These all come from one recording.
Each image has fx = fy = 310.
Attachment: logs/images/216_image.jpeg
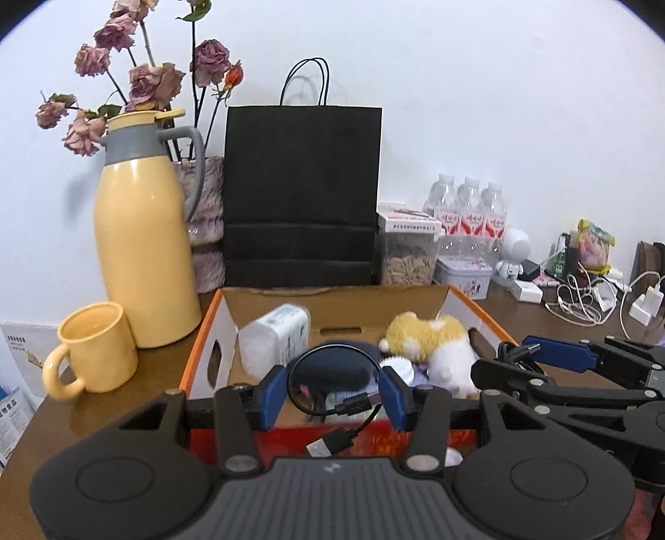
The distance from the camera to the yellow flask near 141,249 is 32 centimetres.
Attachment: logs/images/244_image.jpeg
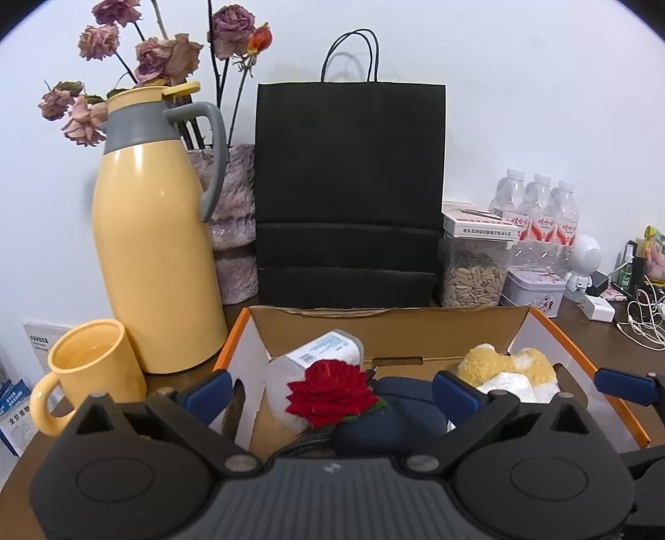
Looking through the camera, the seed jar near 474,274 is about 42 centimetres away.
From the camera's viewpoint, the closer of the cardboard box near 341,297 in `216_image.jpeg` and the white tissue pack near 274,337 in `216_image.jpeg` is the white tissue pack.
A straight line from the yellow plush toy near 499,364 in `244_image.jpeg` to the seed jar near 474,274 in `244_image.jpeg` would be 20 centimetres long.
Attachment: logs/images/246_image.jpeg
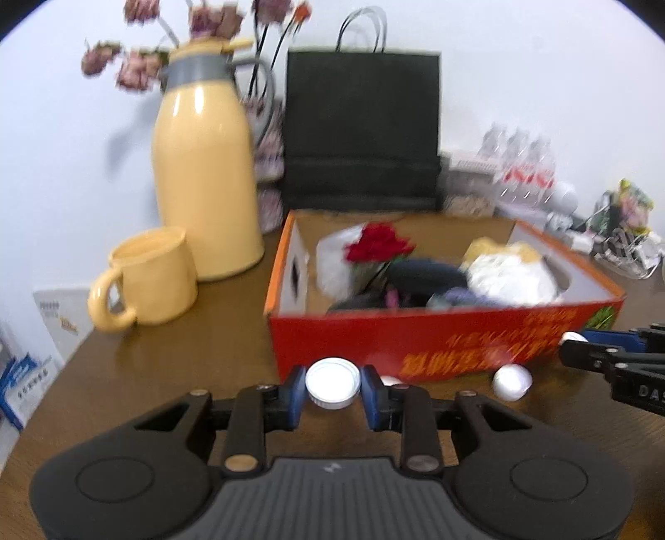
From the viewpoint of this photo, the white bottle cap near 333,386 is 15 centimetres away.
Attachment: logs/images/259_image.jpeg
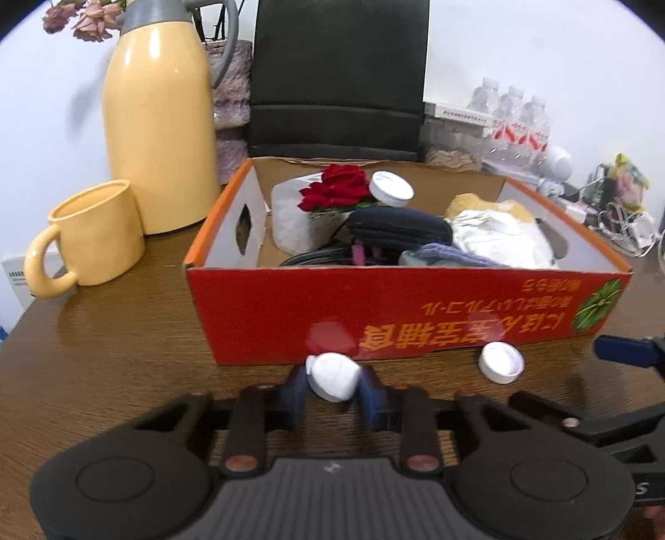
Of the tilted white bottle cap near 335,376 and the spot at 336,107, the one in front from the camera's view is the tilted white bottle cap near 335,376.
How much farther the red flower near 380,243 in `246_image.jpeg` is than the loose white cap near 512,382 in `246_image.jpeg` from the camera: 5 centimetres.
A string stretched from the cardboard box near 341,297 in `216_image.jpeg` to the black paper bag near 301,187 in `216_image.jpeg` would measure 20 centimetres.
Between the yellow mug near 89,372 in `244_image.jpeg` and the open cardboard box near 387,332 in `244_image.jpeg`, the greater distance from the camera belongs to the open cardboard box.
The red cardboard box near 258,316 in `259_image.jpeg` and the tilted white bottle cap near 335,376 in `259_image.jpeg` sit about 5 centimetres from each other.
